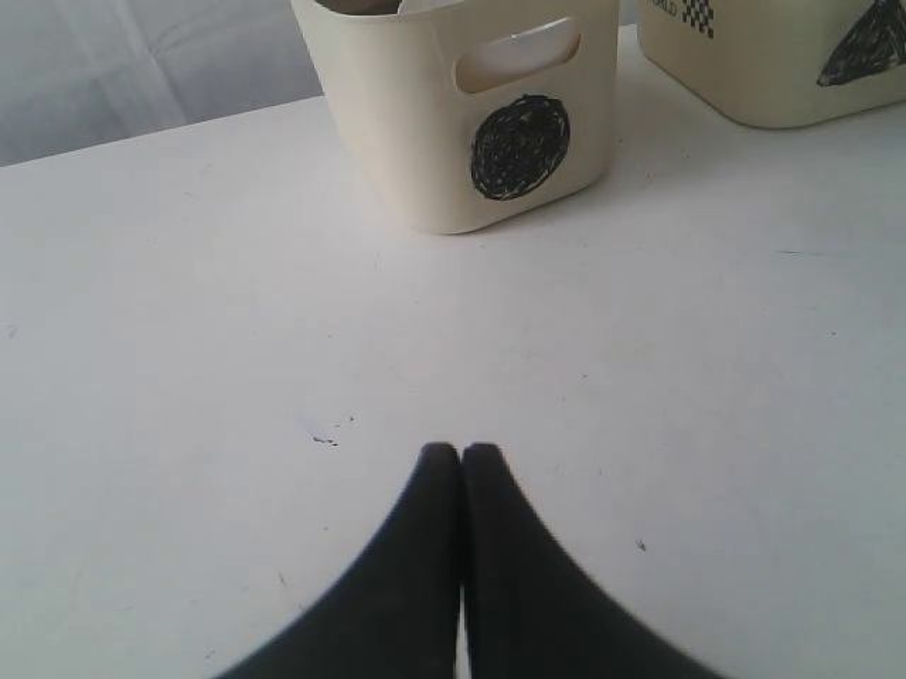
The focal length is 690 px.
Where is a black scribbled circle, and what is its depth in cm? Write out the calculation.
Pixel: (520, 144)
Edge pixels: (471, 173), (567, 122)
Apparent size = √((567 − 471)² + (173 − 122)²) = 109 px
True size ≈ 6.7 cm
Distance from the camera = focal length × true size ÷ apparent size = 690 × 6.7 ÷ 109 = 42.4 cm
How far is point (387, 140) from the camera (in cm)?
41.2
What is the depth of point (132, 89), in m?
0.720
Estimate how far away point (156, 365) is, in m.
0.397
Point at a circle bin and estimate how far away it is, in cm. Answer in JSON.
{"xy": [460, 152], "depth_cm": 40.7}
